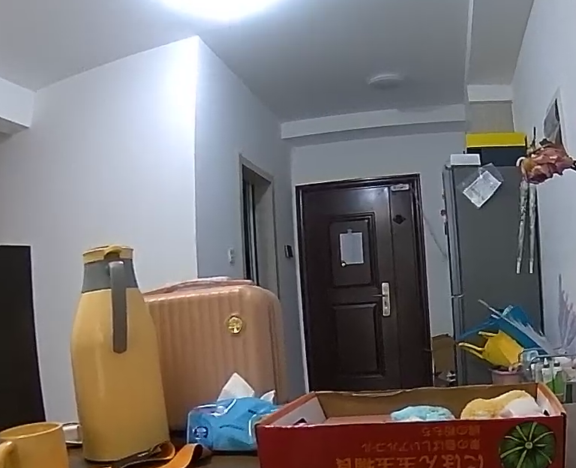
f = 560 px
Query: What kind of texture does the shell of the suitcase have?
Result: Vertical ridges
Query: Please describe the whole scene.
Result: This is an indoor room with white walls, a dark front door and a tall grey fridge on the right. In the foreground are a yellow jug, a yellow mug, a pinkish suitcase, a blue pack of tissues and a red box with soft-looking items in it. A bright ceiling light is on overhead.
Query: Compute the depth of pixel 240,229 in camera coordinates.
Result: 408 cm
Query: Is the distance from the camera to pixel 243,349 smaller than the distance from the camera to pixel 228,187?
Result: Yes
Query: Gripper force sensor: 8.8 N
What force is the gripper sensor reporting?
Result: 8.8 N
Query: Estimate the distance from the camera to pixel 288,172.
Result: 545 cm
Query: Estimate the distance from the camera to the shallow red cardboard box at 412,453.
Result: 52 cm
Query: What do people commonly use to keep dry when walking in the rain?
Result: An umbrella or a raincoat
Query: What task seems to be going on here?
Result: It isn't clear, as nothing is being held or moved in view.
